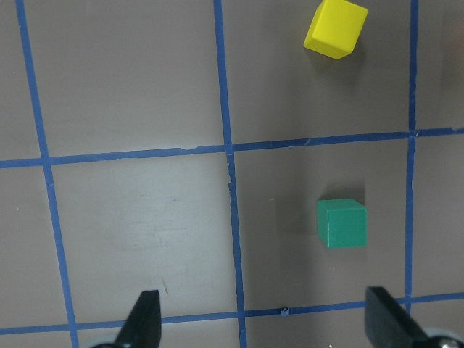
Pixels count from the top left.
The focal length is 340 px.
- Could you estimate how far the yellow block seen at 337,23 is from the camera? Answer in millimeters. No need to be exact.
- 373mm
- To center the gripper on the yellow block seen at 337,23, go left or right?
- right
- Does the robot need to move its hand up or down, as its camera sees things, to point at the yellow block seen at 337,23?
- up
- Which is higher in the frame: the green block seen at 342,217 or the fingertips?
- the green block seen at 342,217
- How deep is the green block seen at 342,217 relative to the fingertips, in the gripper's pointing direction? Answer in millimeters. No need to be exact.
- 251mm
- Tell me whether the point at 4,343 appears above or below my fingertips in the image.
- below
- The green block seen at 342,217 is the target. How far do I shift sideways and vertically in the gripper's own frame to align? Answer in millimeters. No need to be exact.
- 118mm right and 23mm down
